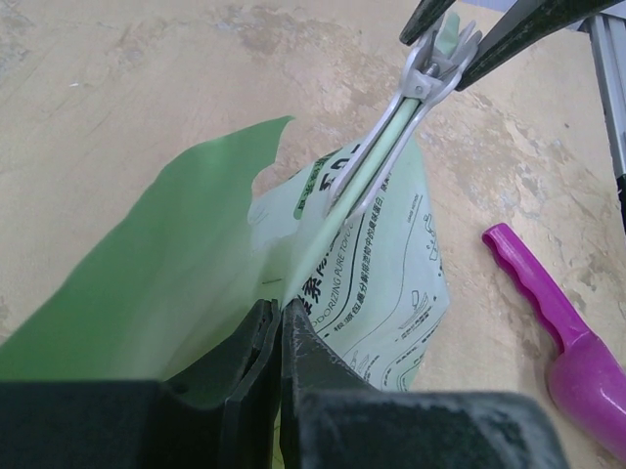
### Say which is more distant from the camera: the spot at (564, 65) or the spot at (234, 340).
spot at (564, 65)

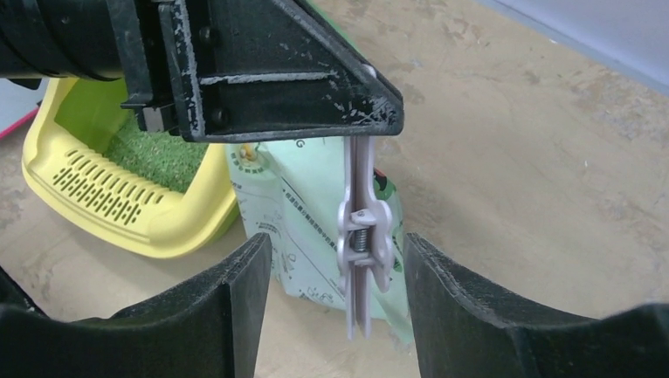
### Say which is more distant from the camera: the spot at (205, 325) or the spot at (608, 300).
spot at (608, 300)

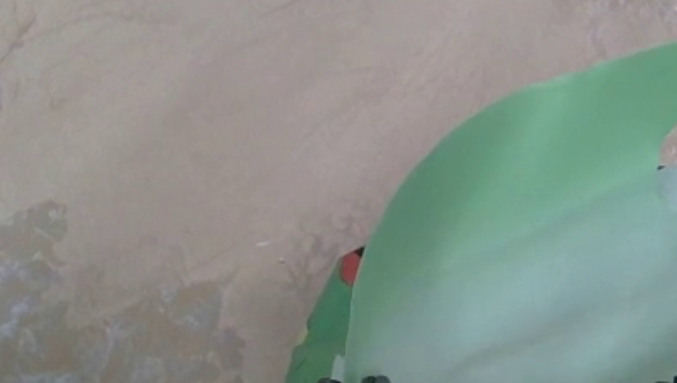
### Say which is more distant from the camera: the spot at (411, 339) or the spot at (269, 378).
spot at (269, 378)

